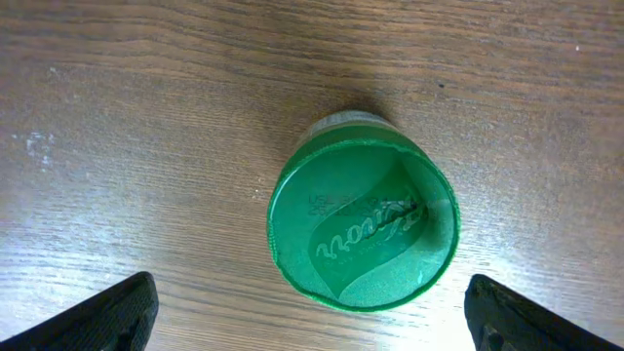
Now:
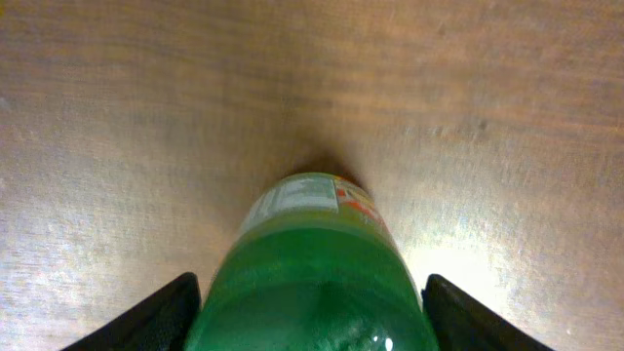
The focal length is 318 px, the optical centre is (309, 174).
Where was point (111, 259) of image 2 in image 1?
[135, 203]
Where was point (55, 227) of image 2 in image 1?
[91, 176]
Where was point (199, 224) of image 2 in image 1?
[206, 173]
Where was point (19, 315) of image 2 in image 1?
[63, 250]
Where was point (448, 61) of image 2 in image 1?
[409, 31]
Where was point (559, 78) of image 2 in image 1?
[505, 44]
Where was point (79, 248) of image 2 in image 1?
[110, 194]
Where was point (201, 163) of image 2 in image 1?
[208, 120]
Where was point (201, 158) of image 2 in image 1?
[207, 116]
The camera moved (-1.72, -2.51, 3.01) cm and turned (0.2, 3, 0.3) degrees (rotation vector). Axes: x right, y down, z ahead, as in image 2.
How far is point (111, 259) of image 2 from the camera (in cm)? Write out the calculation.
In image 1: (135, 203)
Lens distortion: small
Without the rotation = (135, 203) rotated by (-0.2, -3, -0.3) degrees = (113, 206)
Disparity in y = 206 - 259 = -53 px
Pixels from centre = 206 - 174 = 32 px
Depth = (focal length · move down - pixels from centre · move ahead) / disparity = (318 · (-2.51) - 32 · 3.01) / (-53) = (-798.18 - 96.32) / (-53) = -894.5 / (-53) = 16.9 cm
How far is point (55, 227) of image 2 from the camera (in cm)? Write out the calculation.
In image 1: (91, 176)
Lens distortion: small
Without the rotation = (91, 176) rotated by (-0.2, -3, -0.3) degrees = (66, 178)
Disparity in y = 178 - 227 = -49 px
Pixels from centre = 178 - 174 = 4 px
Depth = (focal length · move down - pixels from centre · move ahead) / disparity = (318 · (-2.51) - 4 · 3.01) / (-49) = (-798.18 - 12.04) / (-49) = -810.22 / (-49) = 16.5 cm
